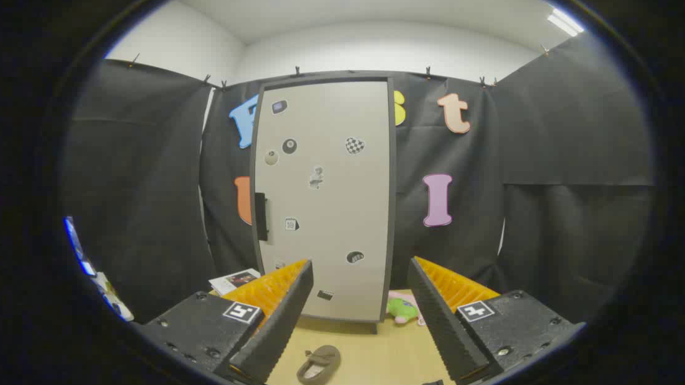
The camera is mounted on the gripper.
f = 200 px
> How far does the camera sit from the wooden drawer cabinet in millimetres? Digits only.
wooden drawer cabinet not visible
> Find a tall grey shoe cabinet. Give the pixel, then the depth in millimetres.
x=326, y=199, 501 millimetres
